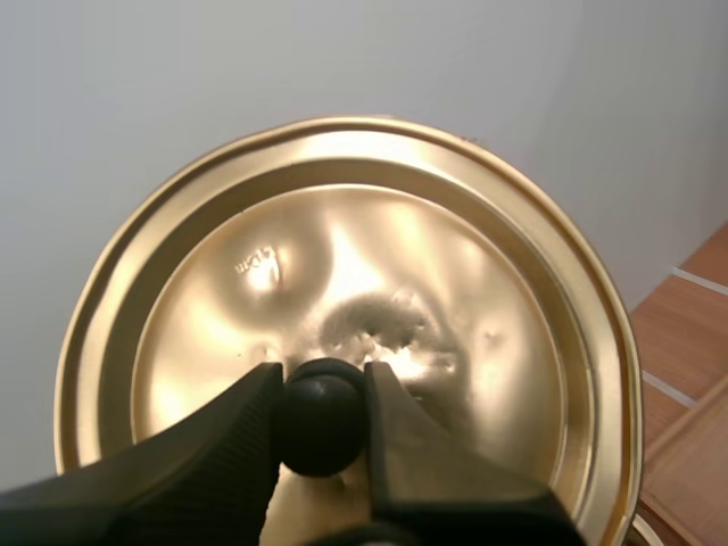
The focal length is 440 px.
Let me know the depth of the lid located at (342, 286). (Unit: centimeters)
14.0 cm
Given the spot at (154, 350) and the spot at (35, 69), return the one farther from the camera.
the spot at (35, 69)
I'd like the distance from the camera to the spot at (165, 338). (Unit: centimeters)
14.4 cm
How far is the spot at (275, 50) from where the picture was taken? (Unit: centimeters)
31.6 cm
If I drew a straight line from the lid located at (342, 286) to the spot at (199, 117), how long would it be? (Unit: centimeters)
23.7 cm
